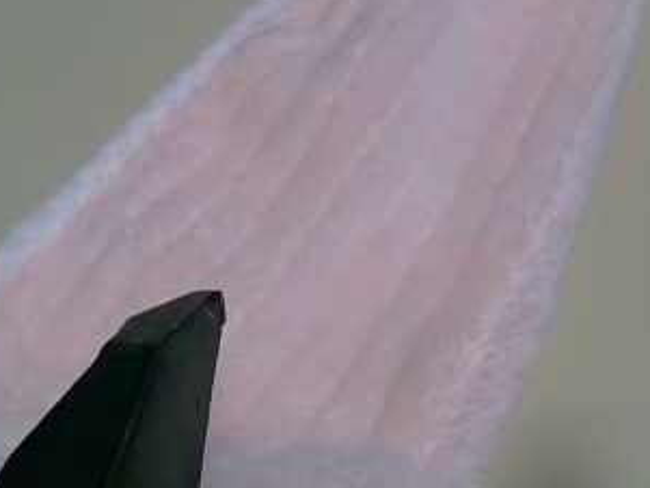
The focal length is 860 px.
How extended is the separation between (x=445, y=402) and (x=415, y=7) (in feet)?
0.464

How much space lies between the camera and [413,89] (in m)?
0.243

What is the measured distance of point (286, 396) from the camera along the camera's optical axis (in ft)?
0.616

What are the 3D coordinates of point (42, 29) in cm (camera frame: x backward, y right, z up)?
(-28.1, -9.2, 7.0)

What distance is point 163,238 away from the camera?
0.218 meters

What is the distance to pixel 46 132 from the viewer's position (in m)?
0.250

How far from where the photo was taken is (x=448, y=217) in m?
0.211

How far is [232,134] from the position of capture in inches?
9.38

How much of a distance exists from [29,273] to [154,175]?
0.135ft

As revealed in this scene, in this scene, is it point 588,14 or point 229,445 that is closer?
point 229,445

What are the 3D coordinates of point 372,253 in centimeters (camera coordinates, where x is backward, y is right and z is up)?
(-20.5, 1.2, -0.3)

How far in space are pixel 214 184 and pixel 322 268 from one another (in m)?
0.042

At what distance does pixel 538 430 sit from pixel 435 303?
0.121ft

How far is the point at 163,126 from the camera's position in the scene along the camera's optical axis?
24.7cm

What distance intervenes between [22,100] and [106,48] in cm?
3.2

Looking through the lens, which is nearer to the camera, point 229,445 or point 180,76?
point 229,445

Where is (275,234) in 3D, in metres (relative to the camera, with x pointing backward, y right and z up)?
(-0.211, -0.012, 0.002)

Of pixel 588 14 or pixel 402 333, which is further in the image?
pixel 588 14

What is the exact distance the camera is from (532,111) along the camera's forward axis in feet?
0.775

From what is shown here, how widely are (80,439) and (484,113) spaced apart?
6.87 inches

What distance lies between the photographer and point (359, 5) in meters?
0.276
